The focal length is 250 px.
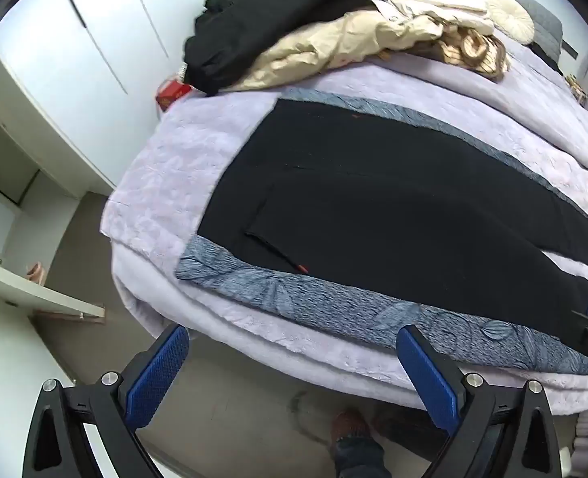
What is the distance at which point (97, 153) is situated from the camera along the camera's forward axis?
0.714m

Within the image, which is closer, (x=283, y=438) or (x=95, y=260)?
(x=283, y=438)

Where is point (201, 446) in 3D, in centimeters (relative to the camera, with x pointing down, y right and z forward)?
(70.3, -31.6, 58.6)

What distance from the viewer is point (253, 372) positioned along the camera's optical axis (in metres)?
0.692

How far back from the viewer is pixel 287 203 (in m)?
0.248

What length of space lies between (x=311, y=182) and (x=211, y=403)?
76.8 cm

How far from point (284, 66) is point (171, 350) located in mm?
428

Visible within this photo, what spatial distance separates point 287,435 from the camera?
1.990 feet

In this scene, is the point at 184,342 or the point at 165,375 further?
the point at 184,342

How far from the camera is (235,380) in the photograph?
68.2 centimetres

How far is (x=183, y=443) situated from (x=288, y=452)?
0.373 metres

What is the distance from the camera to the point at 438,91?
385 mm

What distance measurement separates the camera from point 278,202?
0.249m

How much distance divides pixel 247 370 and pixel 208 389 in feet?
0.511

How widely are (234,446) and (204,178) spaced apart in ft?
2.670

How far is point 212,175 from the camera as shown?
0.300m

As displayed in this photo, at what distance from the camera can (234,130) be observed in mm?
342

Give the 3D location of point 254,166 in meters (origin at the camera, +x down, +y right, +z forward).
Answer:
(-0.086, -0.046, 0.281)

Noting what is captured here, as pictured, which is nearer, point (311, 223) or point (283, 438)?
point (311, 223)

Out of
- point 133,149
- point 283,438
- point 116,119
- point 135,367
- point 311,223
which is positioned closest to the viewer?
point 135,367

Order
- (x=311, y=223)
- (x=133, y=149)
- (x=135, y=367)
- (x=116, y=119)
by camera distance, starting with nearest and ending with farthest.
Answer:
(x=135, y=367) < (x=311, y=223) < (x=116, y=119) < (x=133, y=149)

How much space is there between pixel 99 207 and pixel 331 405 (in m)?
1.351

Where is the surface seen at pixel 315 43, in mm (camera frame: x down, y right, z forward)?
(-352, 39, 343)
